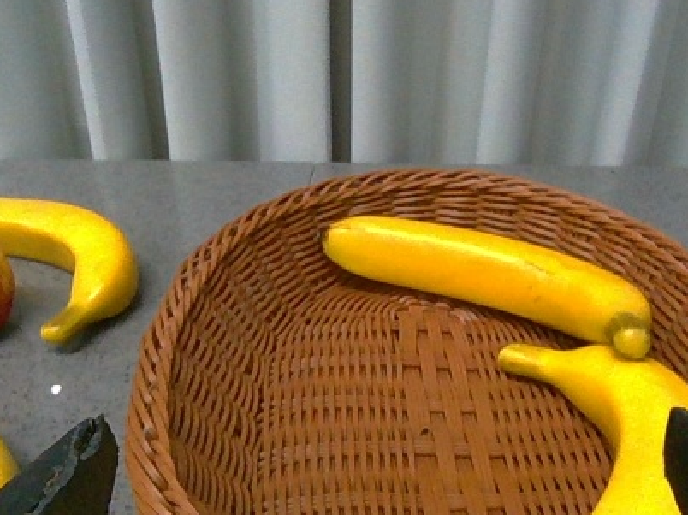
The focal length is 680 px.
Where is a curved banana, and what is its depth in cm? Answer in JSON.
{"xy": [565, 293], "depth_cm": 34.4}
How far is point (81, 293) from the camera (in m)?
0.393
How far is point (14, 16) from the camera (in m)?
0.618
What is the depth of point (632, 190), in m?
0.585
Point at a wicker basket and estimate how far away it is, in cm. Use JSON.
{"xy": [365, 500], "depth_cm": 27.8}
